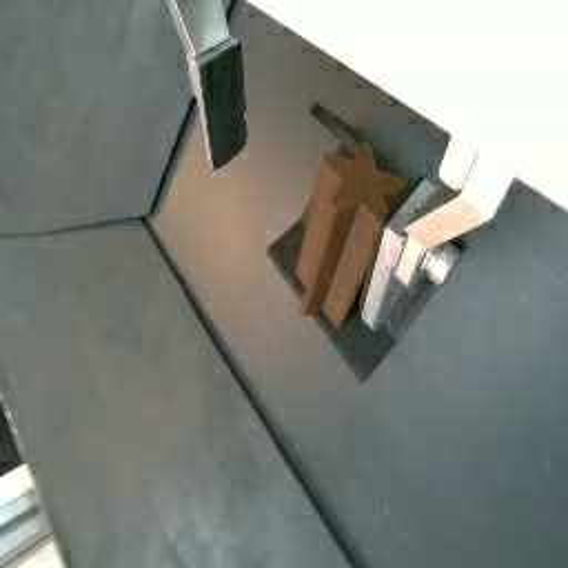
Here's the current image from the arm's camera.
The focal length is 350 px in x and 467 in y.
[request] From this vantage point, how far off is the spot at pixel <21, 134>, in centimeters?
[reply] about 39.2 centimeters
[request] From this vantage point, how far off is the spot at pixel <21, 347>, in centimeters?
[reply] about 39.2 centimeters
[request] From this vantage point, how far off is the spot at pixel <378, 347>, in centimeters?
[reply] about 28.3 centimeters
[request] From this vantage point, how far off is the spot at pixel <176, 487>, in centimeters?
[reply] about 34.2 centimeters
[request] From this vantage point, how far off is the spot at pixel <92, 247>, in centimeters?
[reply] about 43.7 centimeters
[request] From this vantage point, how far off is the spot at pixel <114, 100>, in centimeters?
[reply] about 38.1 centimeters
